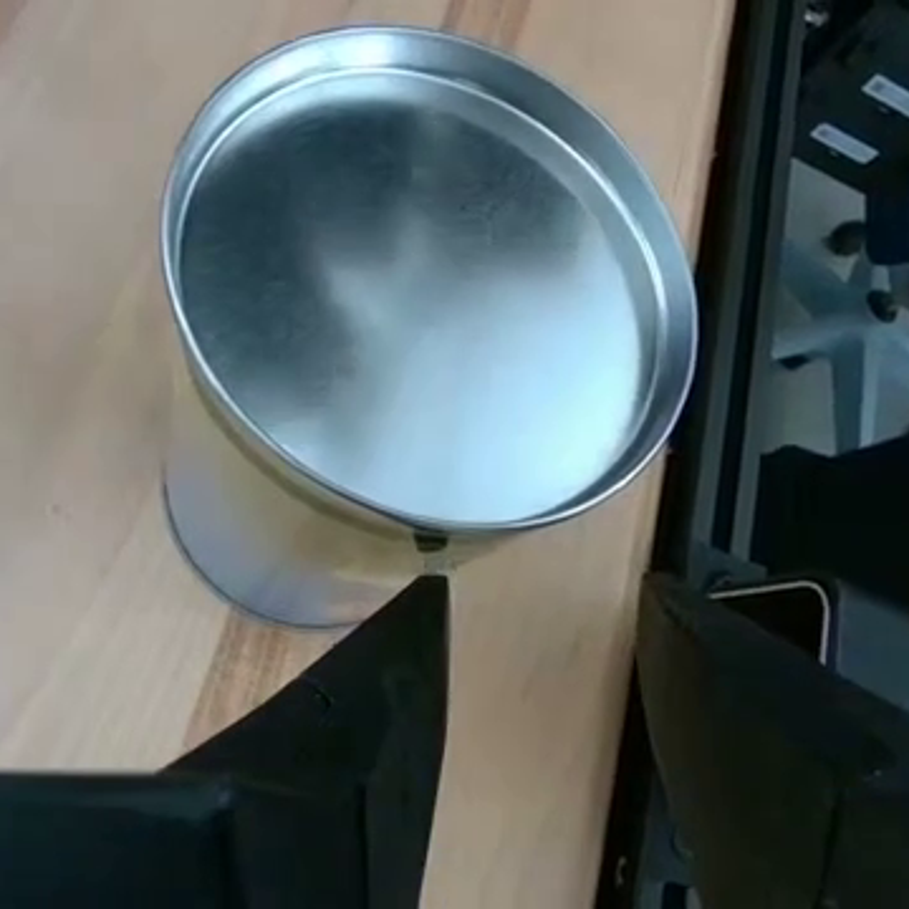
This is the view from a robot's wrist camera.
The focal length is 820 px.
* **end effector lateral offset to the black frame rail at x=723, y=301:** right: 67 mm
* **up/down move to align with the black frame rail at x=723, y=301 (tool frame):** up: 18 mm
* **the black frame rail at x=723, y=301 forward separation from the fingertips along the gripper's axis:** 149 mm
